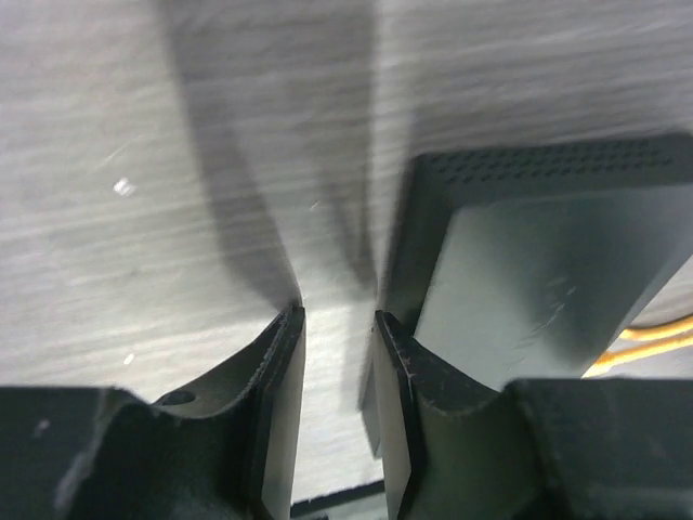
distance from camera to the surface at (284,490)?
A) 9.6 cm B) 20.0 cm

A

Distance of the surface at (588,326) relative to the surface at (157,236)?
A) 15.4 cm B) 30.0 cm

A

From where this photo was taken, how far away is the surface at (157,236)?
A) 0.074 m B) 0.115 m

B

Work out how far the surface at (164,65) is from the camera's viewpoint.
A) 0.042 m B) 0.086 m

B

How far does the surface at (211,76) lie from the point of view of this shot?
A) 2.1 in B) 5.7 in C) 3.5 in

C

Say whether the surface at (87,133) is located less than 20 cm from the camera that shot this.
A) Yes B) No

A

